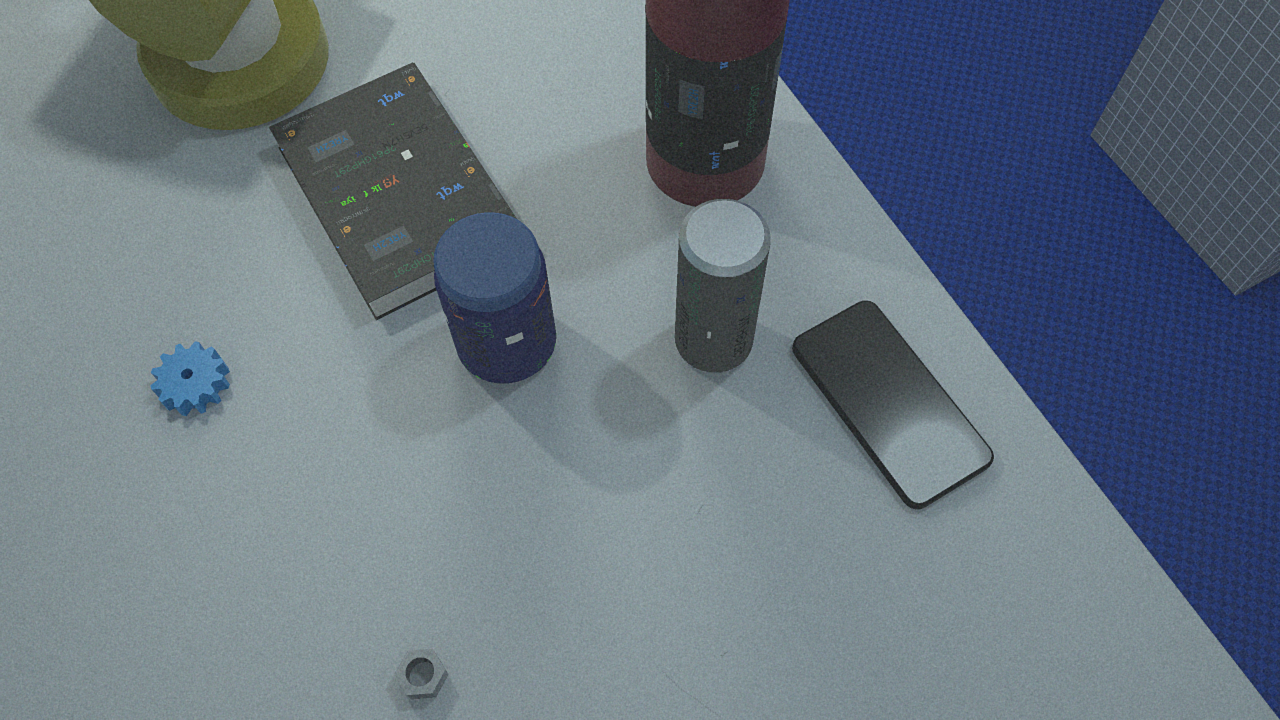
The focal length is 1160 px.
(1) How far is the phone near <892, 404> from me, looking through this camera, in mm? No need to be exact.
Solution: 757 mm
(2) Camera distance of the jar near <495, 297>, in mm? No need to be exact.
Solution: 676 mm
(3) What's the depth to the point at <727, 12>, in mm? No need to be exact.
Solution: 660 mm
